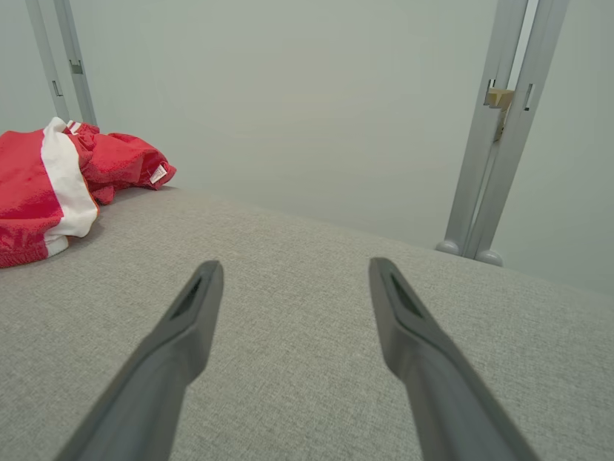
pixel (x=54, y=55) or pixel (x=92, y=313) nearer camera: pixel (x=92, y=313)
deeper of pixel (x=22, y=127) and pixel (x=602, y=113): pixel (x=22, y=127)
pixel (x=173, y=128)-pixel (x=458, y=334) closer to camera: pixel (x=458, y=334)
